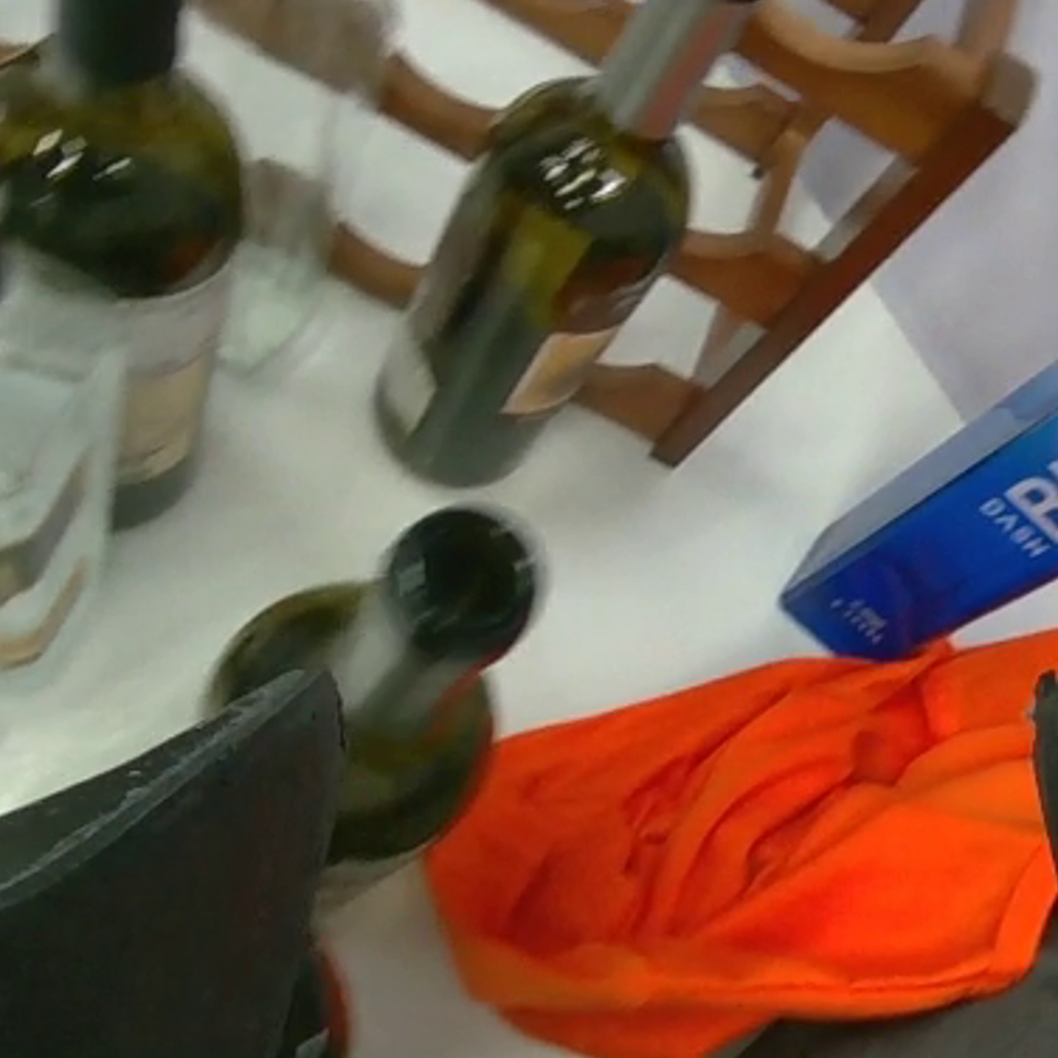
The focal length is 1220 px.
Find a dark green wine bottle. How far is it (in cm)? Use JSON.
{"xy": [417, 628], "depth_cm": 22.0}
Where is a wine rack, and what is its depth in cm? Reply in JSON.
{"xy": [929, 94], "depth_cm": 38.9}
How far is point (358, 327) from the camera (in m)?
0.556
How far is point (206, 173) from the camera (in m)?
0.327
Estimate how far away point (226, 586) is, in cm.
48.8
